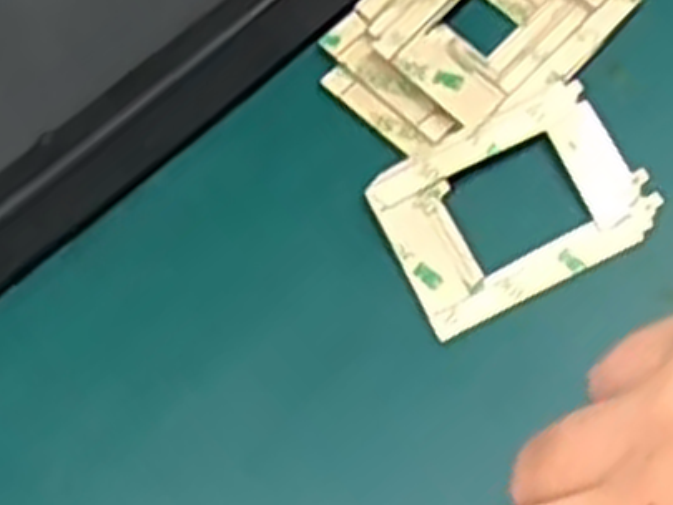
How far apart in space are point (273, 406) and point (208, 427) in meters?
0.015

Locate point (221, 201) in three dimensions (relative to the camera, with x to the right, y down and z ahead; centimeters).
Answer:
(-2.6, -1.2, 30.2)

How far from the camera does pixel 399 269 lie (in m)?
0.290

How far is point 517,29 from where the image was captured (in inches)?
12.09

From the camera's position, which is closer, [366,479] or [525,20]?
[366,479]

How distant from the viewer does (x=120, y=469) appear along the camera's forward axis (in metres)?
0.284

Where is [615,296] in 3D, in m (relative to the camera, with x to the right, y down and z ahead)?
(0.063, 0.010, 0.282)

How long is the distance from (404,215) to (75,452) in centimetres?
8.9

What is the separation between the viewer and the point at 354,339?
287 mm

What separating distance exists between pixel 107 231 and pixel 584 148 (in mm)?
112

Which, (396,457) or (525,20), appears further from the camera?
(525,20)

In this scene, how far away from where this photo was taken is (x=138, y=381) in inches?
11.45

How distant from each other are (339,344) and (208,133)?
2.43 inches

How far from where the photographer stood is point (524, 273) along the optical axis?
0.285 metres

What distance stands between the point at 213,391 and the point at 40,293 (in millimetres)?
47

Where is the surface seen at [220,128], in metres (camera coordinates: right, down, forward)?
(-0.027, -0.030, 0.309)

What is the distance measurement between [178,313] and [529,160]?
8.7 cm

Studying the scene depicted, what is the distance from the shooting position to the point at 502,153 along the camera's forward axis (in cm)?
29.2

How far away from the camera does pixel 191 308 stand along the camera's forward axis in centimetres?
29.4

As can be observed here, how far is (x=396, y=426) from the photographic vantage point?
28.0 cm
